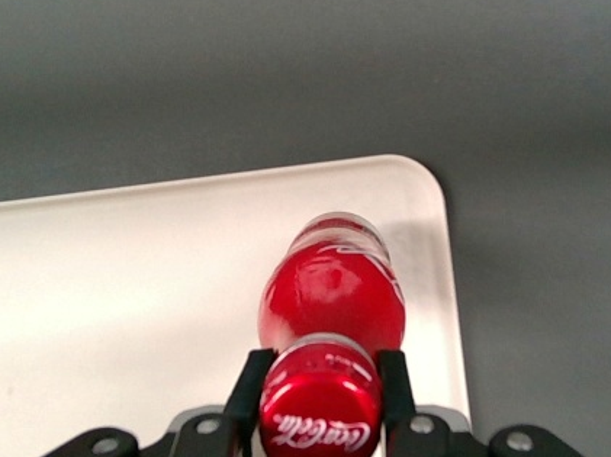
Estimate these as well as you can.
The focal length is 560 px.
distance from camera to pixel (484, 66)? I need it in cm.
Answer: 34.4 cm
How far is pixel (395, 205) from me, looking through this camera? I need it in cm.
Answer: 35.3 cm
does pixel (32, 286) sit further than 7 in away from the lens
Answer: yes
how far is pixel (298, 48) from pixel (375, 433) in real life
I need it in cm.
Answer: 29.4 cm
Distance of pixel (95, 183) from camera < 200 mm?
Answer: no
